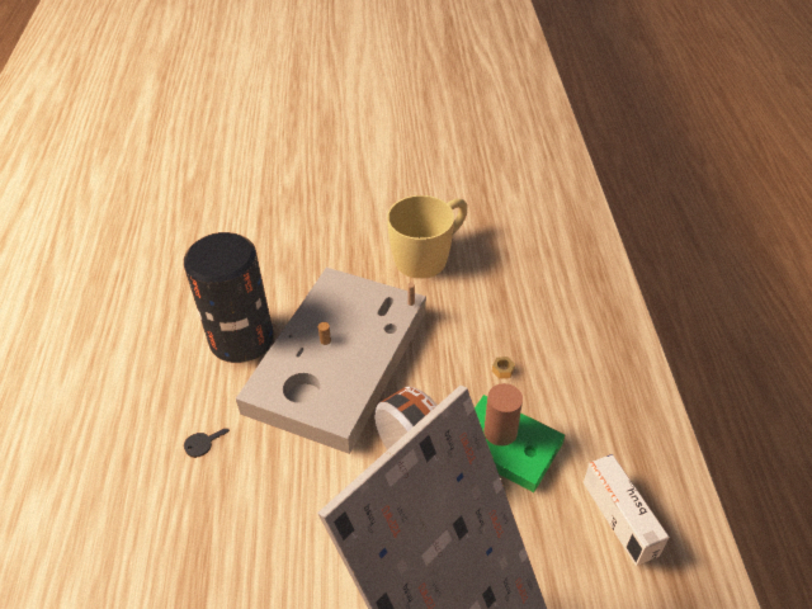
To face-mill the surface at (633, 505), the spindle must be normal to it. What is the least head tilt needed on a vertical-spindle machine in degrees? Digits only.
0
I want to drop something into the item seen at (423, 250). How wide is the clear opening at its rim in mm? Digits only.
68
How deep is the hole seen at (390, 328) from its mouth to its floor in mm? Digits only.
9
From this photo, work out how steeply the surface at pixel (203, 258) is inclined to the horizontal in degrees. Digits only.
0
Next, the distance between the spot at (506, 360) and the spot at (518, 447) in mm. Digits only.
102
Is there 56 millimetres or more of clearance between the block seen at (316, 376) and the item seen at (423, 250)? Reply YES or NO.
NO
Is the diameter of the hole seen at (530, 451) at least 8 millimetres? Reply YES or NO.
YES
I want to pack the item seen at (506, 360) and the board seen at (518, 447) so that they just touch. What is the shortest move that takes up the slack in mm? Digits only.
33
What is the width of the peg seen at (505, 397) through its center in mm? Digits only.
30
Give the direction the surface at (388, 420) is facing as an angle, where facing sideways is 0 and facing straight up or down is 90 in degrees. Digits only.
1
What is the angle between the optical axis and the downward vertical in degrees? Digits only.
43
